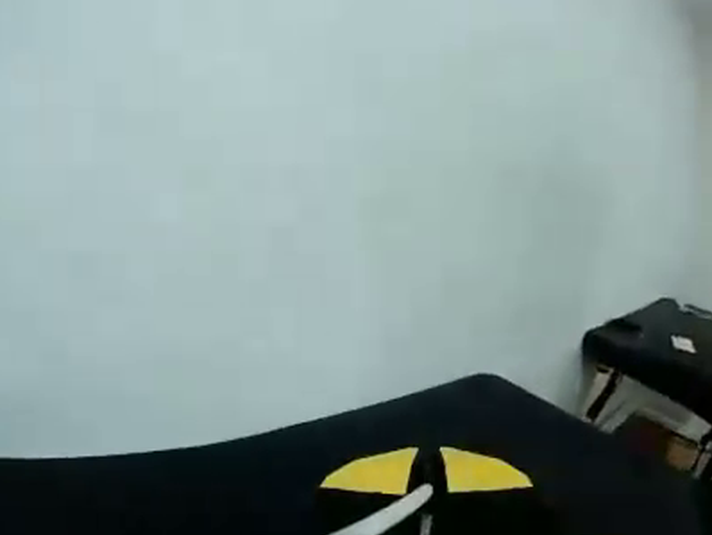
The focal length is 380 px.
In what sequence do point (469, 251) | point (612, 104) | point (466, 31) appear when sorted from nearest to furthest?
point (466, 31), point (469, 251), point (612, 104)

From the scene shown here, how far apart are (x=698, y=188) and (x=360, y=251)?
2063mm

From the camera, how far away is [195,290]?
1.483ft

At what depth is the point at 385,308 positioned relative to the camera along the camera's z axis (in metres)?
0.61

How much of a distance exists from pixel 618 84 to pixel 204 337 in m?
1.18

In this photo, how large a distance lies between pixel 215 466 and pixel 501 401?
0.53 metres

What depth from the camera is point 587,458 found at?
47.6 cm

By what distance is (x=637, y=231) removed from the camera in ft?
3.46

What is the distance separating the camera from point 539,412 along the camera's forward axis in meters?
0.62

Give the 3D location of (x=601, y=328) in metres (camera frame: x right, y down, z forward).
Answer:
(0.832, 0.207, 1.084)

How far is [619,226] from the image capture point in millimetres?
974

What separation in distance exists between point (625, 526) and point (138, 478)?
663 millimetres

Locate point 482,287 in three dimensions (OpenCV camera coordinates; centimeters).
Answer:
(24.9, 3.9, 72.2)

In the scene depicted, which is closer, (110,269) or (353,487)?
(353,487)

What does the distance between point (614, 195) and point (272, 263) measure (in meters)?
0.98

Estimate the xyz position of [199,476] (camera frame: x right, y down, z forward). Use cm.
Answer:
(-22.4, 27.6, 42.7)

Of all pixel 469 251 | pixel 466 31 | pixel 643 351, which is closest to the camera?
pixel 466 31

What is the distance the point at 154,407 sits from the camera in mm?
451

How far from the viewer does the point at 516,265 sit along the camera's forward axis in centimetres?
76.0

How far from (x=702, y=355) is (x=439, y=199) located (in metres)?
1.13

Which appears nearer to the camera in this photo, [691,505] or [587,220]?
[691,505]

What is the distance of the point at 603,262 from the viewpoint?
3.171 feet

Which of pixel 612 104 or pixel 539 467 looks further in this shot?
pixel 612 104
